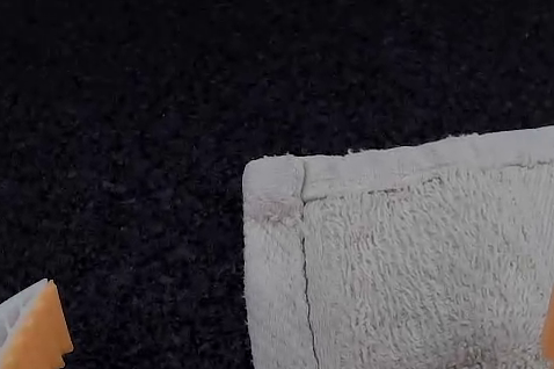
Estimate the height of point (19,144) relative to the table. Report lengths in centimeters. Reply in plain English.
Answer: Its height is 0.0 centimeters.
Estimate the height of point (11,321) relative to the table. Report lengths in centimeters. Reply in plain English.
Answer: Its height is 2.3 centimeters.
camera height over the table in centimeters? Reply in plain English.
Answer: It's 12.9 centimeters up.
